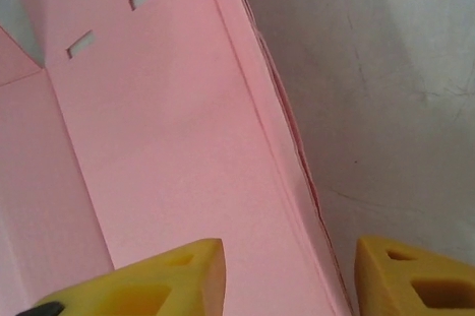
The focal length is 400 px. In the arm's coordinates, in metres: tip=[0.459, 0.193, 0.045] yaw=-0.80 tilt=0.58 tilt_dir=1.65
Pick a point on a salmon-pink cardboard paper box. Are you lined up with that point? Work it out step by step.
Salmon-pink cardboard paper box: pixel (129, 134)
Where the gripper would land: (333, 217)
Error right in the image: about -0.073 m
Error up in the image: about 0.022 m
Image right, in the arm's axes = (cos(yaw), sin(yaw)) = (cos(-0.80), sin(-0.80)) = (0.697, -0.717)
Image up, in the arm's axes = (-sin(yaw), cos(yaw)) = (0.717, 0.697)
Move = error right * image right + error up * image up = -0.073 * (0.697, -0.717) + 0.022 * (0.717, 0.697) = (-0.035, 0.068) m
New position = tip + move = (0.459, 0.193) + (-0.035, 0.068) = (0.424, 0.261) m
Distance to move = sqrt((-0.035)^2 + 0.068^2) = 0.076 m
Lined up (within 0.02 m)? 0.076 >= 0.02, so no
